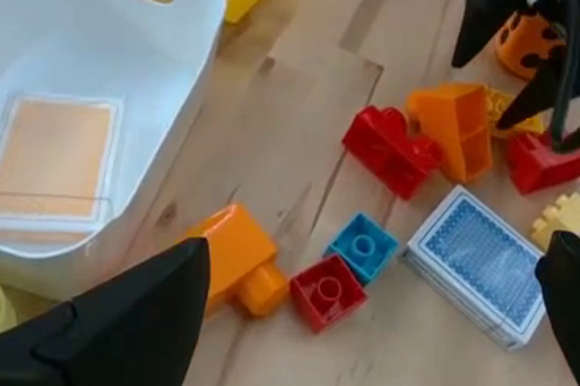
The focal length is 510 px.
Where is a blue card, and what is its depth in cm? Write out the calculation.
Location: (479, 262)
Edges: (427, 217), (541, 316)
Apparent size = sqrt((541 - 427)^2 + (316 - 217)^2) = 151 px
Actual size ≈ 9.1 cm
Distance from the camera = focal length * actual size / apparent size = 510 * 9.1 / 151 = 30.7 cm
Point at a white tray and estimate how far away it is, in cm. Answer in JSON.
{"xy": [161, 92], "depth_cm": 34.6}
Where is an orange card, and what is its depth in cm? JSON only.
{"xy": [49, 163], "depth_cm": 28.4}
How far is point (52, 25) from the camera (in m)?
0.353
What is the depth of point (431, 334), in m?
0.307
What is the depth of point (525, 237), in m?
0.364
